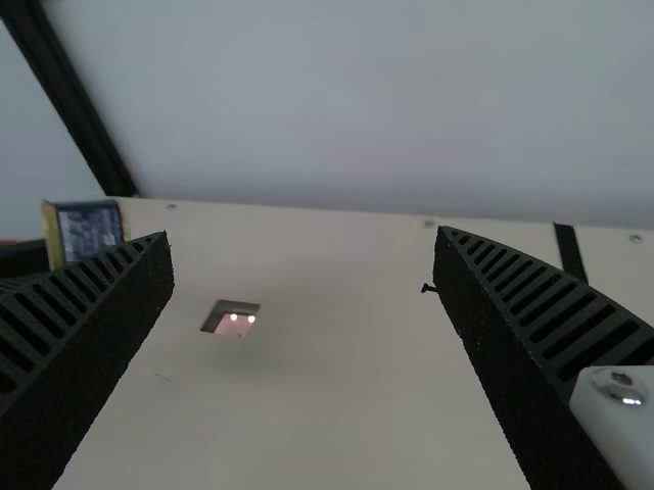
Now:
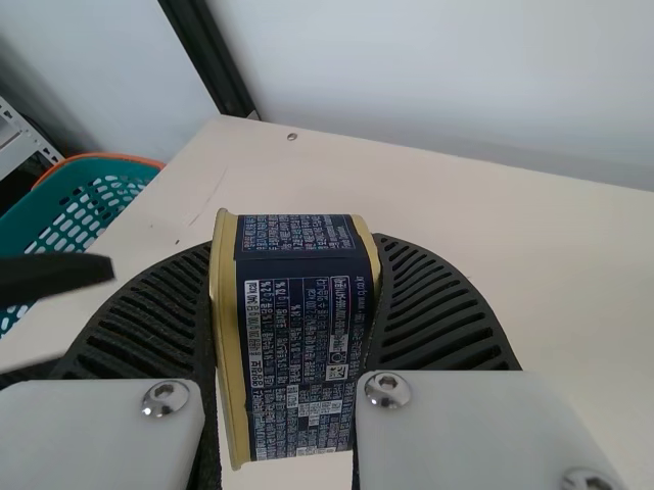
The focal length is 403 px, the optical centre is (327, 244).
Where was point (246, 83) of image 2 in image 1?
[130, 167]
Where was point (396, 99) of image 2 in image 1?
[249, 172]
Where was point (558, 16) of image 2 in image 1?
[335, 117]
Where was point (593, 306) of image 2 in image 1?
[378, 280]
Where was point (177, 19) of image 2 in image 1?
[71, 118]
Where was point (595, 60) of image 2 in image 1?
[361, 141]
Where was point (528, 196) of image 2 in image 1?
[340, 226]
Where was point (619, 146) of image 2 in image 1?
[390, 192]
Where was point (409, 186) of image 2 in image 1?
[262, 228]
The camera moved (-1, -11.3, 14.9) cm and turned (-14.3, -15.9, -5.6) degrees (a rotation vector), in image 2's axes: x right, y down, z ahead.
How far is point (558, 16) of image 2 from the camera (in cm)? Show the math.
Match in image 1: (335, 117)
Lens distortion: small
Corrected for the turn = (335, 117) rotated by (14.3, 15.9, 5.6) degrees = (480, -9)
Disparity in x = 480 - 558 = -78 px
Pixels from centre = 480 - 327 = 153 px
Depth = (focal length · move right - pixels from centre · move ahead) / disparity = (403 · (-1) - 153 · 14.9) / (-78) = (-403 - 2279.7) / (-78) = -2682.7 / (-78) = 34.4 cm
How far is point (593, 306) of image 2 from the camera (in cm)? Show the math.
Match in image 1: (378, 280)
Lens distortion: small
Corrected for the turn = (378, 280) rotated by (14.3, 15.9, 5.6) degrees = (501, 188)
Disparity in y = 188 - 306 = -118 px
Pixels from centre = 188 - 244 = -56 px
Depth = (focal length · move down - pixels from centre · move ahead) / disparity = (403 · (-11.3) - (-56) · 14.9) / (-118) = (-4553.9 - (-834.4)) / (-118) = -3719.5 / (-118) = 31.5 cm
